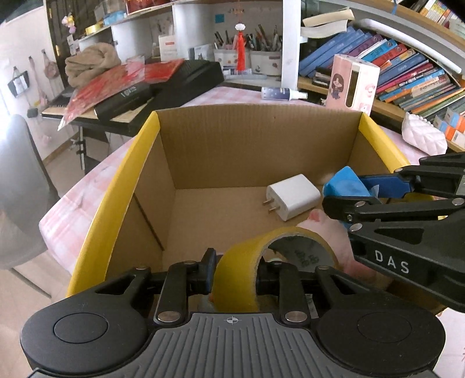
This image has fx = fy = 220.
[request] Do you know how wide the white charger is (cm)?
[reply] 5.7 centimetres
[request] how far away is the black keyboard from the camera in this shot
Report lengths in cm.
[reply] 51.1 centimetres
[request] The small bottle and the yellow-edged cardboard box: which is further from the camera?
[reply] the small bottle
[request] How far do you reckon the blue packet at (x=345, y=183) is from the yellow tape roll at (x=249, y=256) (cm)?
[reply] 9.8 centimetres
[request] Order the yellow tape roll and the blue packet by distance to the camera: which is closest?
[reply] the yellow tape roll
